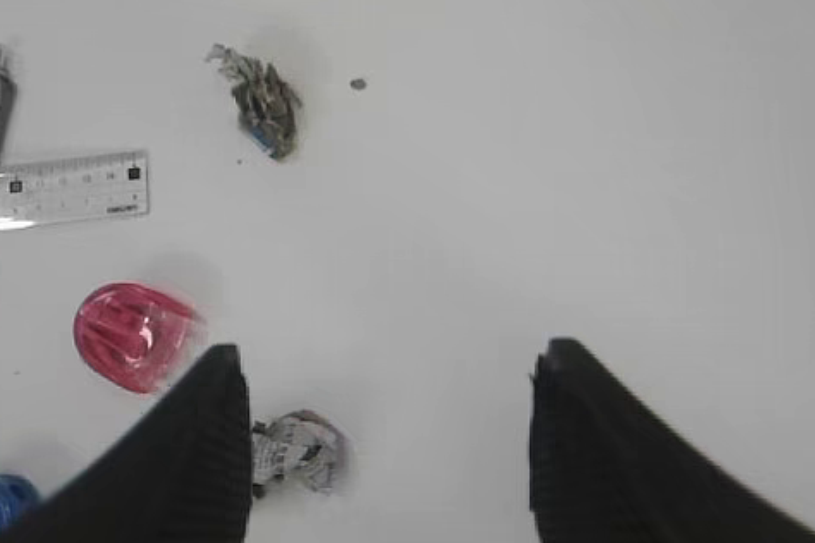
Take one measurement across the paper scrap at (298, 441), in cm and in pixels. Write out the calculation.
True size ≈ 2.8 cm
Opposite edges: (298, 411), (300, 485)
Size in the image = √((300 − 298)² + (485 − 411)²) = 74 px
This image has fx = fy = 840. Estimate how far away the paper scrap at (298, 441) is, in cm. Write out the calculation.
Distance from the camera = focal length × true size ÷ size in the image = 840 × 2.8 ÷ 74 = 31.8 cm
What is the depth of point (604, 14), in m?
0.347
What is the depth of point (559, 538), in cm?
10.4
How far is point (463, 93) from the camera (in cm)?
34.8
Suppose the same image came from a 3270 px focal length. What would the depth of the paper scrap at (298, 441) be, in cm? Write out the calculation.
Distance from the camera = focal length × true size ÷ size in the image = 3270 × 2.8 ÷ 74 = 123.7 cm
